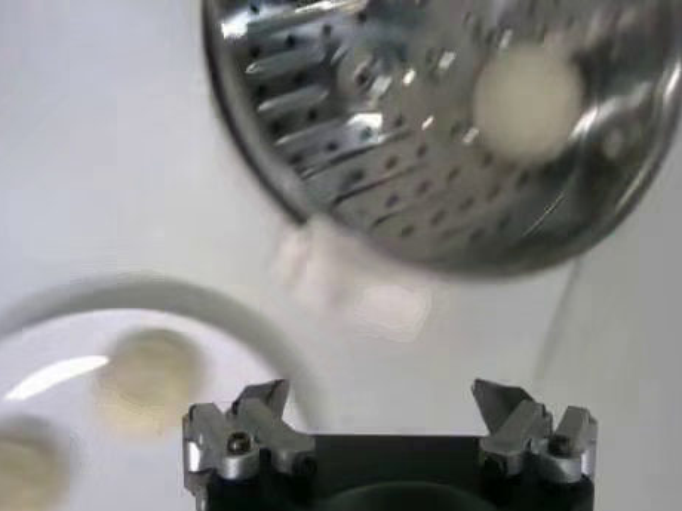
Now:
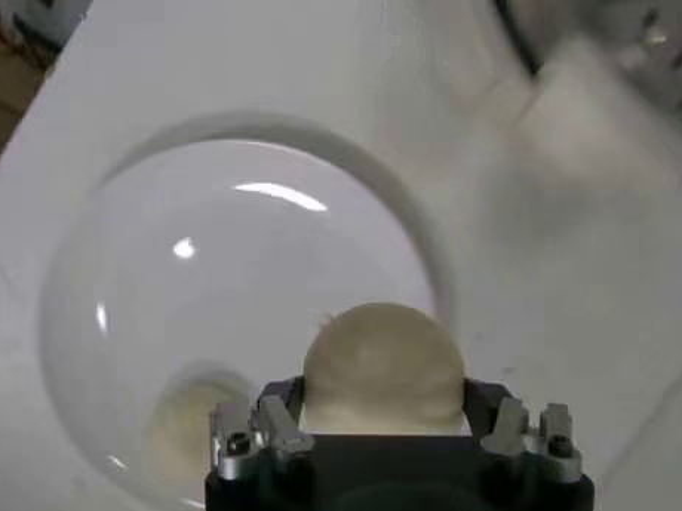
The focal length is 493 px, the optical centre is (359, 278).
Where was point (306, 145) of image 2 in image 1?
[142, 301]
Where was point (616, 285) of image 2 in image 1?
[456, 342]
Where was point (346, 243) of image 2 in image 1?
[203, 380]
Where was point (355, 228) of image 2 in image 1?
[207, 365]
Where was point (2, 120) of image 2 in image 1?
out of view
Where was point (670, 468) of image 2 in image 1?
hidden
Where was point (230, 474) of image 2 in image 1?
on the gripper
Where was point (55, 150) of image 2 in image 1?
out of view
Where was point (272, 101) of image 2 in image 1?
[98, 269]
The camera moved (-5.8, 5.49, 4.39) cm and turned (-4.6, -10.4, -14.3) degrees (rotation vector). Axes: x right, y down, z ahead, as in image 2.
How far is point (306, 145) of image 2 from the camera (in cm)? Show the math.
In image 1: (142, 301)
Lens distortion: small
With the camera's turn undone = (142, 301) rotated by (4.6, 10.4, 14.3) degrees = (246, 221)
Parallax in y = 221 - 145 = 76 px
Pixels from centre = 221 - 278 = -57 px
Depth = (focal length * move down - pixels from centre * move ahead) / parallax = (493 * 5.49 - (-57) * 4.39) / 76 = (2706.57 - (-250.23)) / 76 = 2956.8 / 76 = 38.9 cm
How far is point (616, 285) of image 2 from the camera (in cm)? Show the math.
In image 1: (456, 342)
Lens distortion: small
With the camera's turn undone = (456, 342) rotated by (4.6, 10.4, 14.3) degrees = (536, 339)
Parallax in x = 536 - 616 = -80 px
Pixels from centre = 536 - 359 = 177 px
Depth = (focal length * move right - pixels from centre * move ahead) / parallax = (493 * (-5.8) - 177 * 4.39) / (-80) = (-2859.4 - 777.03) / (-80) = -3636.43 / (-80) = 45.5 cm
